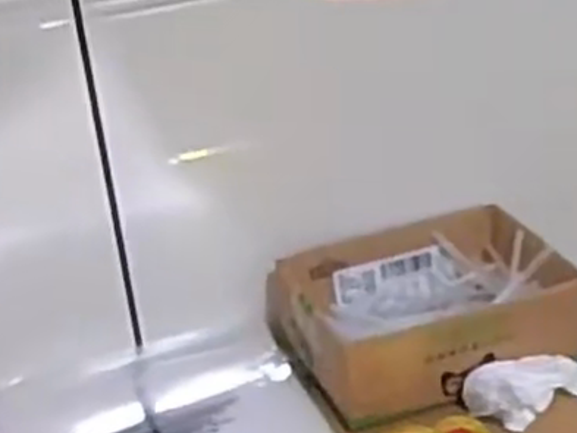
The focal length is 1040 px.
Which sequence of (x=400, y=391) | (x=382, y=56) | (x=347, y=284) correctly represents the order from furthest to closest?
(x=382, y=56)
(x=347, y=284)
(x=400, y=391)

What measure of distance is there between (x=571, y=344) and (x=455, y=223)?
135 millimetres

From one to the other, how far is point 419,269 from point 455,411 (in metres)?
0.132

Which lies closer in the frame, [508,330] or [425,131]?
[508,330]

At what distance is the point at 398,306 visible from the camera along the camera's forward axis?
774mm

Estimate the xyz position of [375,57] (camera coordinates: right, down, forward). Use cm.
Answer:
(7.7, -14.0, 92.4)

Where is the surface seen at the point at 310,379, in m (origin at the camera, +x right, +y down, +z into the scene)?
(0.016, 0.116, 0.733)

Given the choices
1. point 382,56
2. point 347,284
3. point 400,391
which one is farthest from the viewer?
point 382,56

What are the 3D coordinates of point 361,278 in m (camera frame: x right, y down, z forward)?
(0.054, 0.046, 0.771)

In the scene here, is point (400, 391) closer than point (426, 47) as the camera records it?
Yes

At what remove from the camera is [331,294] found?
2.488ft

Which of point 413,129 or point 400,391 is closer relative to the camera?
point 400,391

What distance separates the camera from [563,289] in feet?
2.309

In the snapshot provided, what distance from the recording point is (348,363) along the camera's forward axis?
0.660m

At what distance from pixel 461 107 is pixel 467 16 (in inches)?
3.31

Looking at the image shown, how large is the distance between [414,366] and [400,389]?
0.018m

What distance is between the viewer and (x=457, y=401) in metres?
0.691

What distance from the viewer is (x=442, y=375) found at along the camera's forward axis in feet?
2.245

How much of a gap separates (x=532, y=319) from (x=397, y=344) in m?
0.098

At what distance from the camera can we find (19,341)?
2.516 feet

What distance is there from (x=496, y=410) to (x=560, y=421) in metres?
0.042

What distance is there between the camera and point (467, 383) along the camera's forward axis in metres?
0.682

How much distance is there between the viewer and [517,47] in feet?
3.239
